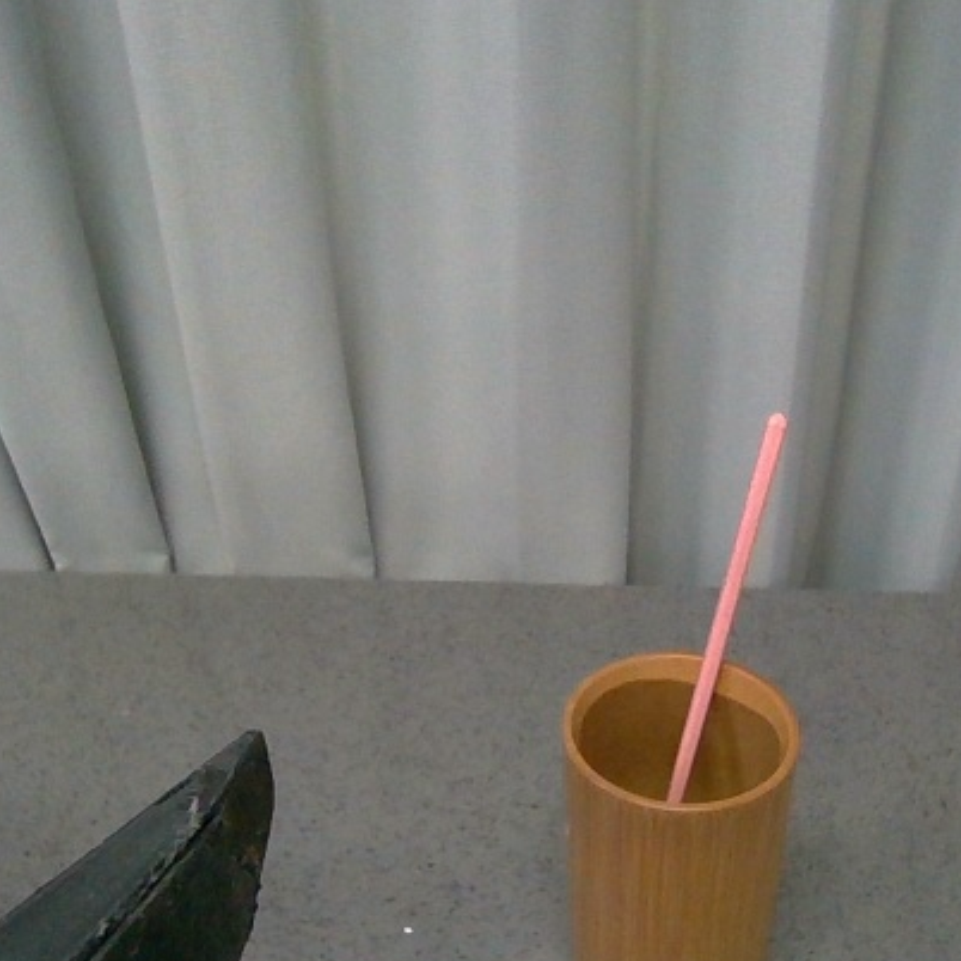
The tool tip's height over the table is 28.6 cm.
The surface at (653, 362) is 14.3 cm above the table.
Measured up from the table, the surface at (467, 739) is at 0.0 cm.
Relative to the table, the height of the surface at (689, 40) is 32.6 cm.
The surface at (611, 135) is 28.2 cm above the table.
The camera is 35.7 cm above the table.
